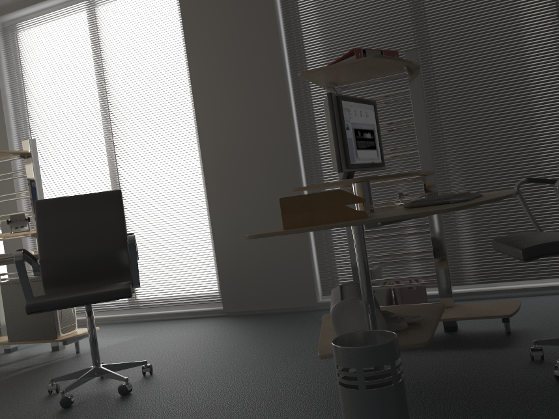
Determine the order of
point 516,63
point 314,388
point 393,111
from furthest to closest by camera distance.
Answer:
point 393,111
point 516,63
point 314,388

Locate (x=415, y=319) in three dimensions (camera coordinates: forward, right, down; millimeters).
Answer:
(2287, 537, 435)

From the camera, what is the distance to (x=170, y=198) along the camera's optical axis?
196 inches

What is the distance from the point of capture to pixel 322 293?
174 inches

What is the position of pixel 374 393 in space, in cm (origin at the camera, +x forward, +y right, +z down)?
(173, 28, 55)

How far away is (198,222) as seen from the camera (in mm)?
4899

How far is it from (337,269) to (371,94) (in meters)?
1.32

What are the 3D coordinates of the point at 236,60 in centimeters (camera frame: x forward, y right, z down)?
(449, -33, -116)

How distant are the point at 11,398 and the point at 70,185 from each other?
2.52 meters

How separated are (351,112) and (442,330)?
4.44ft

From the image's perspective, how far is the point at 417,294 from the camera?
3.79 meters

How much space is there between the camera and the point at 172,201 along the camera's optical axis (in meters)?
4.83

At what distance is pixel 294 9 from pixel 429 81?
1.17 metres

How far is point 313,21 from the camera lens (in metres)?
4.32

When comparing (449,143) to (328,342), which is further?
(449,143)

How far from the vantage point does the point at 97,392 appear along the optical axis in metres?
2.95

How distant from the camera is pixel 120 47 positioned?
4.96m

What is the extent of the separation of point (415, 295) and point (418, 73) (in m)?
1.45

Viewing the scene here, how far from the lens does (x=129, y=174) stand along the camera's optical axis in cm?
512

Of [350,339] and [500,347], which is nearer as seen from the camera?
[350,339]

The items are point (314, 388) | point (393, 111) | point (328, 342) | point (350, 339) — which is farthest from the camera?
point (393, 111)

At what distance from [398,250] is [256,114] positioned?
1485 mm

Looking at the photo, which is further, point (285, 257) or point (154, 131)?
point (154, 131)
